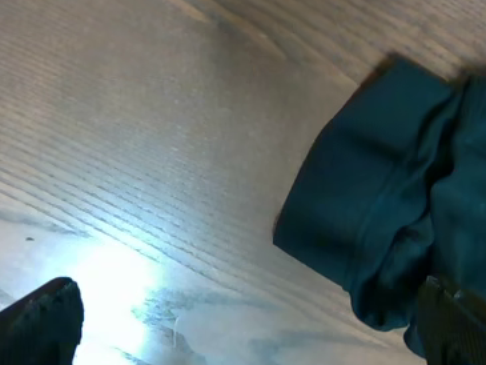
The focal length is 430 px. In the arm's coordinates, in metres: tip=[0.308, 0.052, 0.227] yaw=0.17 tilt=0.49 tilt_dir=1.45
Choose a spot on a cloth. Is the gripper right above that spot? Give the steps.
Cloth: at (448, 189)
Spot straight below the gripper: (201, 191)
Gap right in the picture ≈ 0.185 m
Gap up in the picture ≈ 0.004 m
Picture right, in the arm's axes = (cos(yaw), sin(yaw)) = (cos(0.17), sin(0.17)) = (0.986, 0.169)
Picture up, in the arm's axes = (-sin(yaw), cos(yaw)) = (-0.169, 0.986)
Move = gap right × picture right + gap up × picture up = 0.185 × (0.986, 0.169) + 0.004 × (-0.169, 0.986) = (0.182, 0.035) m
Target = tip + move = (0.308, 0.052) + (0.182, 0.035) = (0.490, 0.087) m
Distance to move = √(0.182² + 0.035²) = 0.185 m
Lined up (within 0.02 m)? 0.185 ≥ 0.02, so no
